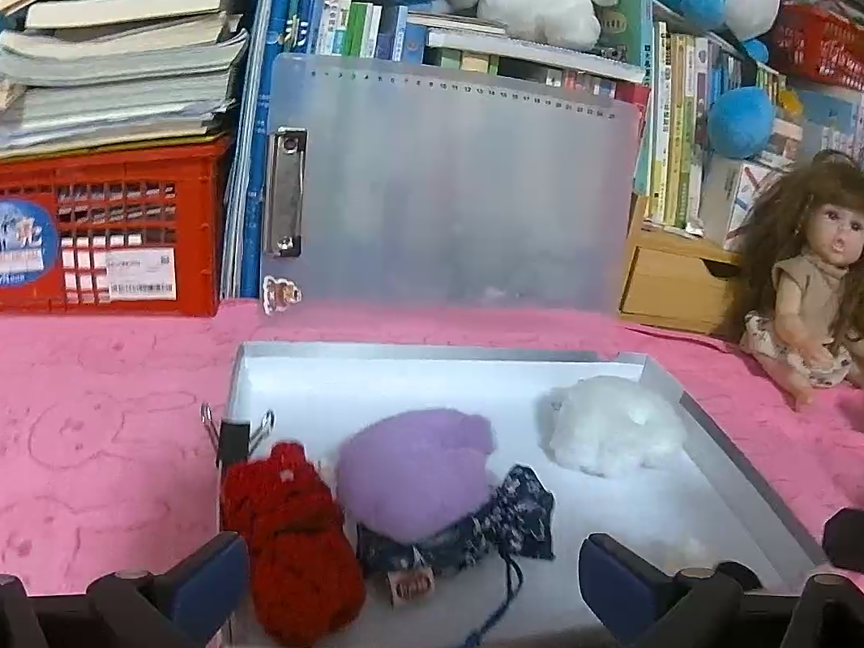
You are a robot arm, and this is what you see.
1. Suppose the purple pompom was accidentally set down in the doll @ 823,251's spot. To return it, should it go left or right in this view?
Left.
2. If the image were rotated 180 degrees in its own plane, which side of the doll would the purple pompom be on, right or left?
Right.
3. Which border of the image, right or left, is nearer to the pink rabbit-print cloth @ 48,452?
Left.
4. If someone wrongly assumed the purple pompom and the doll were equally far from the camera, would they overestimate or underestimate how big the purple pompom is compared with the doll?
Overestimate.
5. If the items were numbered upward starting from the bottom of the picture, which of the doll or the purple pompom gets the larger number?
The doll.
